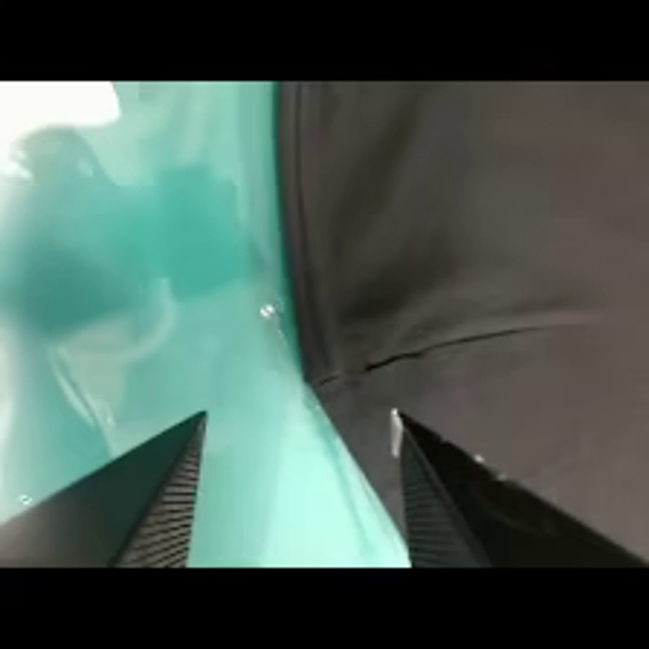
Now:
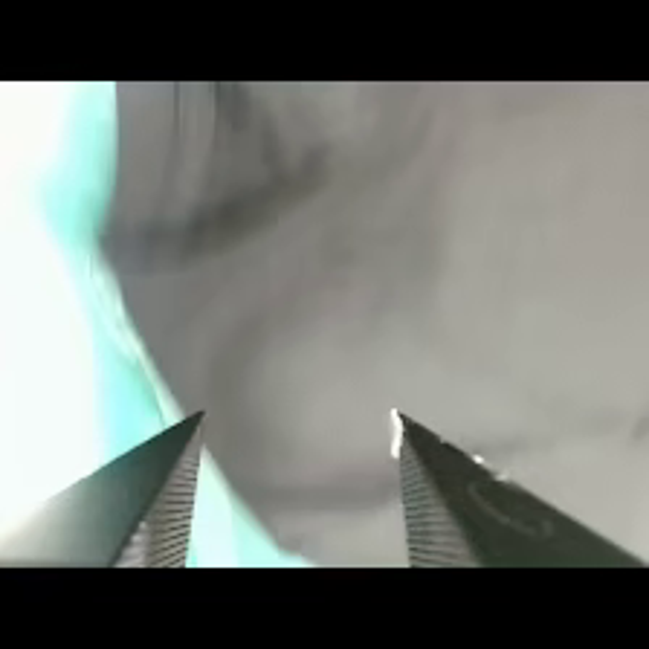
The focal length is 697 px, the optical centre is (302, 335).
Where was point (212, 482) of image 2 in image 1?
[272, 510]
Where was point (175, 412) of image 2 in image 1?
[256, 425]
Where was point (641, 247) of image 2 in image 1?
out of view
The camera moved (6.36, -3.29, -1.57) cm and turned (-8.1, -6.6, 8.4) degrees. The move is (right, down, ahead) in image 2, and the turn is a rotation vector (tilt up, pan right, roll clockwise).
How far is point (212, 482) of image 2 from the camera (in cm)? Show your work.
In image 1: (272, 510)
Lens distortion: small
With the camera's turn undone = (272, 510) rotated by (8.1, 6.6, -8.4) degrees = (370, 405)
Parallax in x = 370 - 212 = 158 px
Pixels from centre = 370 - 302 = 68 px
Depth = (focal length · move right - pixels from centre · move ahead) / parallax = (697 · 6.36 - 68 · (-1.57)) / 158 = (4432.92 - (-106.76)) / 158 = 4539.68 / 158 = 28.7 cm
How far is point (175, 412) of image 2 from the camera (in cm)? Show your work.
In image 1: (256, 425)
Lens distortion: small
With the camera's turn undone = (256, 425) rotated by (8.1, 6.6, -8.4) degrees = (343, 326)
Parallax in x = 343 - 175 = 168 px
Pixels from centre = 343 - 302 = 41 px
Depth = (focal length · move right - pixels from centre · move ahead) / parallax = (697 · 6.36 - 41 · (-1.57)) / 168 = (4432.92 - (-64.37)) / 168 = 4497.29 / 168 = 26.8 cm
